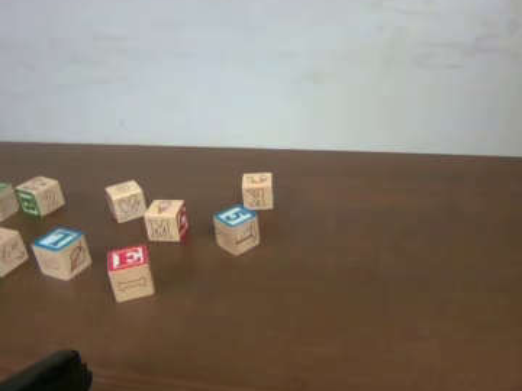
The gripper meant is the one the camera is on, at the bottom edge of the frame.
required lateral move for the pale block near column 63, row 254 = Left.
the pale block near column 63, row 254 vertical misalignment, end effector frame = 12.8 centimetres down.
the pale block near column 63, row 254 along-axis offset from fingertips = 26.2 centimetres.
